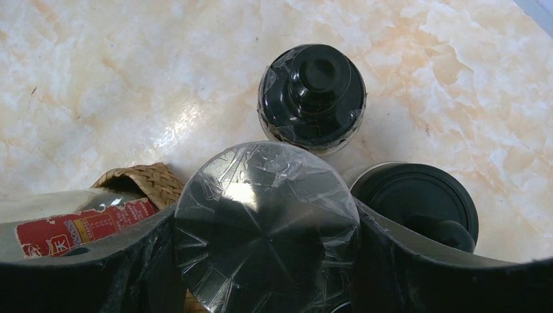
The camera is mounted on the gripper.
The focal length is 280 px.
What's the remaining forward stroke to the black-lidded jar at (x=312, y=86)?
The along-axis distance from the fingertips to the black-lidded jar at (x=312, y=86) works out to 1.7 centimetres.
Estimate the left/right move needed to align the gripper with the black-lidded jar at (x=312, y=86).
Lining my fingers up with the black-lidded jar at (x=312, y=86) takes a sideways move of 1.9 centimetres to the right.
